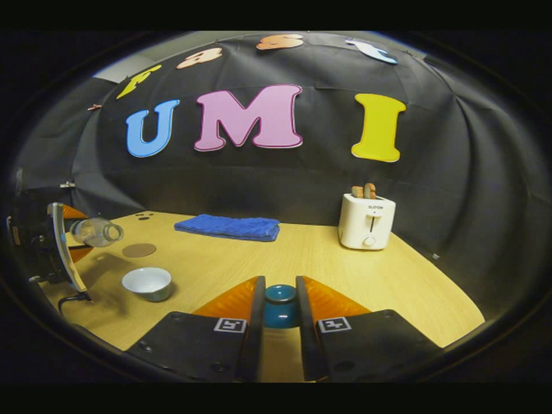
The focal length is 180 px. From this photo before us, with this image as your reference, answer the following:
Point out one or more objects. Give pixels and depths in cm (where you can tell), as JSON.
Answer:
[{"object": "bottle", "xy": [97, 232]}, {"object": "teal teacup lid", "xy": [279, 306], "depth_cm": 10.6}, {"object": "folded towel", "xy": [228, 227], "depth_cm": 53.2}, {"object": "coaster", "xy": [139, 250], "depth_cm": 33.5}, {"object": "toaster", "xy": [367, 221], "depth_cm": 37.3}]

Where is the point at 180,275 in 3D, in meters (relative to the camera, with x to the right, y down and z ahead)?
(-0.183, 0.142, 0.265)

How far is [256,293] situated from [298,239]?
386 mm

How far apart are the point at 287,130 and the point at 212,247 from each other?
449 mm

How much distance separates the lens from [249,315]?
77 mm

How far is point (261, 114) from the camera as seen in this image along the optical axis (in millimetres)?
488

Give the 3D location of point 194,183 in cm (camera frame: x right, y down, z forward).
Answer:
(-32.4, -11.3, 62.9)

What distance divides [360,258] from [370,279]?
9.8 centimetres

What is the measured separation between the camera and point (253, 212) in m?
0.643

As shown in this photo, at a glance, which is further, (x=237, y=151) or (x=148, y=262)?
(x=237, y=151)

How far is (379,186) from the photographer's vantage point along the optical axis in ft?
1.703

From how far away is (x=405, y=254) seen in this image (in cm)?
34.8

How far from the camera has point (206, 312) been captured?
7.5cm

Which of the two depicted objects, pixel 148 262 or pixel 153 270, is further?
pixel 148 262

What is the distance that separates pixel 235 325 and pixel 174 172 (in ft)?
2.392

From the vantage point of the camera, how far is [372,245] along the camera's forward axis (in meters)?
0.382

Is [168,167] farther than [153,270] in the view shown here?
Yes

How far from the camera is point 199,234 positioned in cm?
49.4
